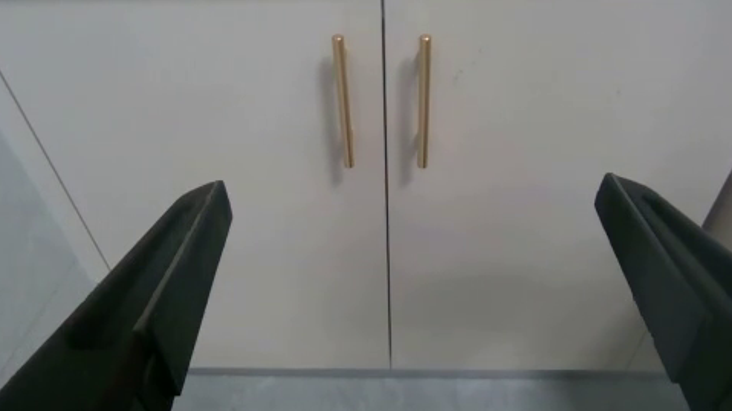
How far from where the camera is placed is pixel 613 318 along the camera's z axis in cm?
73.4

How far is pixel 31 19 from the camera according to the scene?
0.46 meters

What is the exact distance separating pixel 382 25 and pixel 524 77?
0.15 metres

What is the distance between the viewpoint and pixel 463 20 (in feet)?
1.47

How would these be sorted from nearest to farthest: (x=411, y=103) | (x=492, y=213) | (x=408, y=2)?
(x=408, y=2) < (x=411, y=103) < (x=492, y=213)

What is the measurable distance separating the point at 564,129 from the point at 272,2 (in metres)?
0.32

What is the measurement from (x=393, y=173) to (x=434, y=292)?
218 millimetres

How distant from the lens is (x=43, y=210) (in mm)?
596

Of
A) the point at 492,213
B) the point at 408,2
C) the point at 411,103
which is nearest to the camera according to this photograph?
the point at 408,2

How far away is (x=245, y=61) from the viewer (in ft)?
1.57

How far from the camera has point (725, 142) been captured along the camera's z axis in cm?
53.0

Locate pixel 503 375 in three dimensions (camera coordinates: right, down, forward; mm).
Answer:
(252, 311, 904)

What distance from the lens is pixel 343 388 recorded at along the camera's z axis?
90.3cm

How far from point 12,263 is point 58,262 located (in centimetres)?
6.8

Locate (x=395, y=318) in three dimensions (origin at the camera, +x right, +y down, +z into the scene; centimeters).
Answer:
(4.3, 16.7, 74.0)

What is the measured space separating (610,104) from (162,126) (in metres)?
0.46

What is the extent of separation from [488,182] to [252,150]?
0.870 ft

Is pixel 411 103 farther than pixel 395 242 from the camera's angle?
No

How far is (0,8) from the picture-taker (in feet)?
1.49

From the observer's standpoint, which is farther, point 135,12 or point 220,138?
point 220,138

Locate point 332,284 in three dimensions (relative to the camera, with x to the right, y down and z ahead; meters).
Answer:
(-0.046, 0.109, 0.691)

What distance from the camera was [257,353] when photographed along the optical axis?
798 millimetres

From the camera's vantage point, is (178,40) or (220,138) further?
(220,138)
